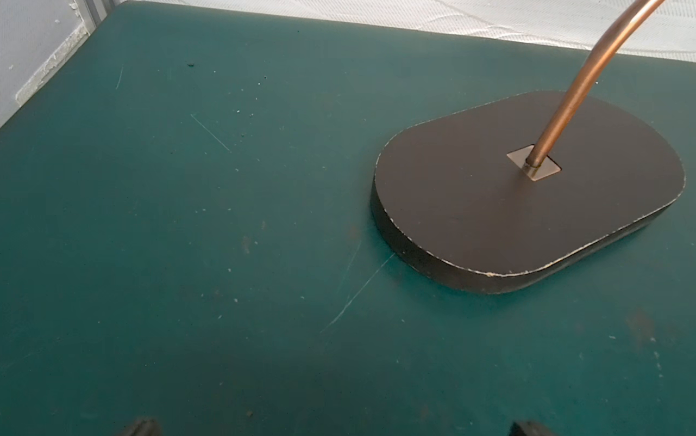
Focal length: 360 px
The estimated depth of the spot at pixel [505, 224] from the camera is 8.0 inches.
Along the camera's viewing axis, the spot at pixel [679, 149] is 11.4 inches out.
In the depth comparison of the spot at pixel [147, 126] and the spot at pixel [483, 64], the closer one is the spot at pixel [147, 126].
The range from the camera to the spot at pixel [159, 333] is 6.6 inches.
In this image, the depth of the spot at pixel [1, 32] is roughly 11.5 inches.
Judging by eye, the spot at pixel [418, 289] is 7.6 inches from the camera.
